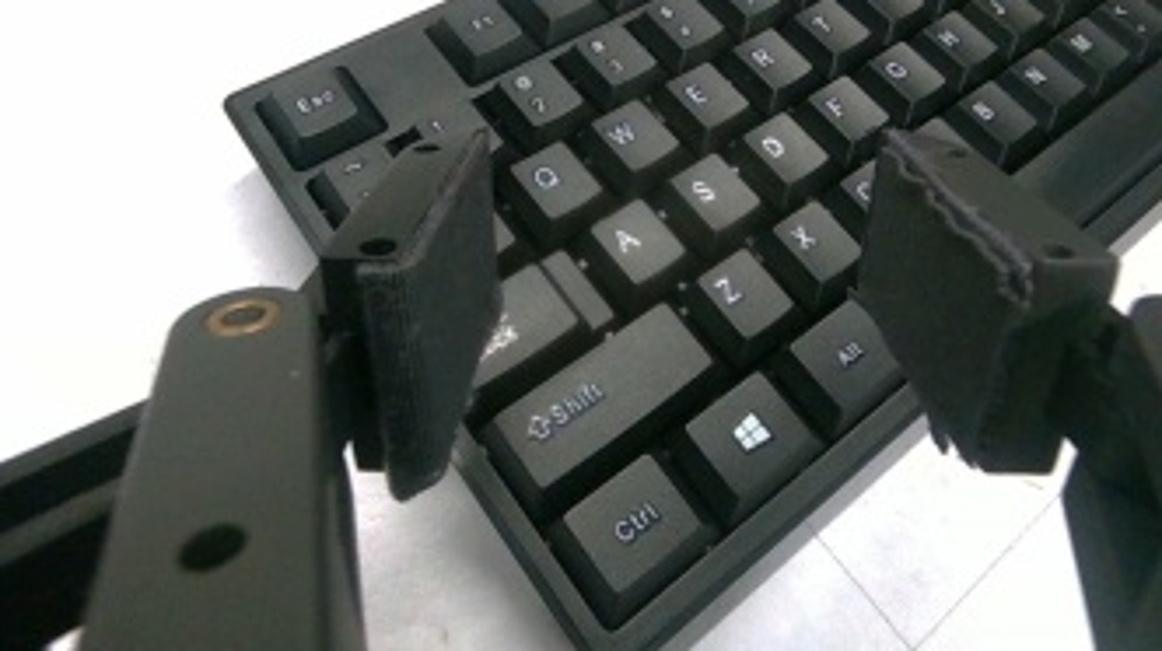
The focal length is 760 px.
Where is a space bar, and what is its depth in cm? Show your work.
Pixel: (1139, 127)
Opposite edges: (1104, 103), (1153, 166)
Size in pixels = sqrt((1153 - 1104)^2 + (166 - 103)^2) = 80 px
True size: about 1.7 cm
Depth = focal length * true size / size in pixels = 760 * 1.7 / 80 = 16.1 cm
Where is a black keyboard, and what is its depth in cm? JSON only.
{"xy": [1058, 1], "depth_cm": 18.2}
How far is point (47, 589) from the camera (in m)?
0.064
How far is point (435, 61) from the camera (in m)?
0.159
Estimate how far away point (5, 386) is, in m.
0.134
